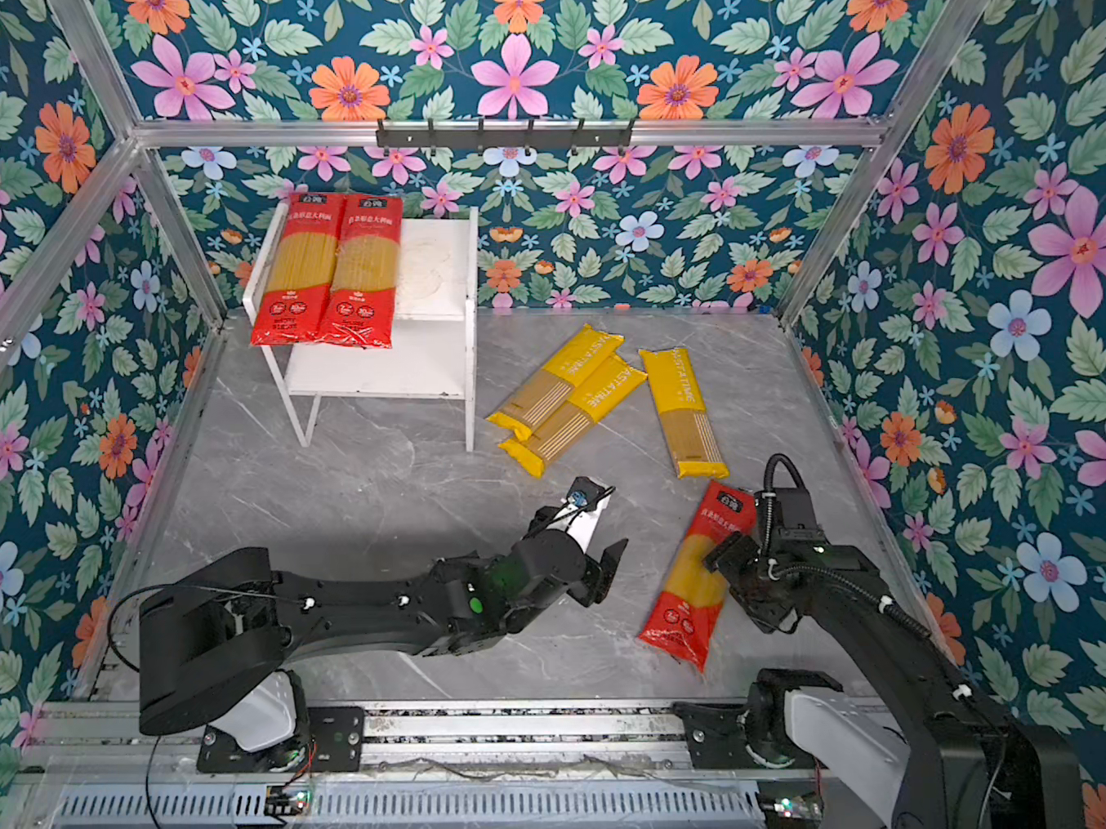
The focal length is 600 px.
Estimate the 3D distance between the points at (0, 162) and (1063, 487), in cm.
131.9
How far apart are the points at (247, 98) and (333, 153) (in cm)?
14.8
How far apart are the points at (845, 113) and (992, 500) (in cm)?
60.2
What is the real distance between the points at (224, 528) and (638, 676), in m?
0.656
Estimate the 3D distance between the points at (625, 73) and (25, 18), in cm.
80.3
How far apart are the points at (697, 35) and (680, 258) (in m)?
0.418
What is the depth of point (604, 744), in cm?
76.3
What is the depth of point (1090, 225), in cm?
65.8
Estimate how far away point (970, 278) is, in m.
0.821
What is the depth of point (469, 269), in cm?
79.0
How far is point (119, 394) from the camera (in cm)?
96.4
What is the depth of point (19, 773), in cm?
74.6
